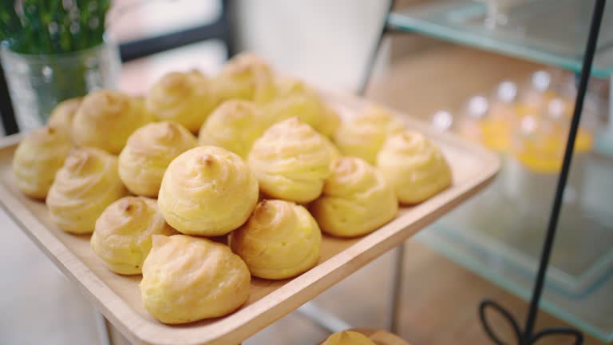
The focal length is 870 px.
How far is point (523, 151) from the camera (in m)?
0.66
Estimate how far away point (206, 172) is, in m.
0.41
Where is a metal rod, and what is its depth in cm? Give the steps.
Location: (397, 288)
Endpoints: (393, 332), (402, 242)
Apparent size = √((402 - 393)² + (332 - 242)²) = 90 px
True size ≈ 6.2 cm
Distance from the camera = focal length · true size / apparent size = 870 · 6.2 / 90 = 59.9 cm
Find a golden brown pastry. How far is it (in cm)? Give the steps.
Location: (192, 279)
Endpoints: (143, 277), (250, 282)
Apparent size = √((250 - 143)² + (282 - 277)²) = 107 px
True size ≈ 4.9 cm
Distance from the camera = focal length · true size / apparent size = 870 · 4.9 / 107 = 39.8 cm
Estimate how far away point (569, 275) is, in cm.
58.6
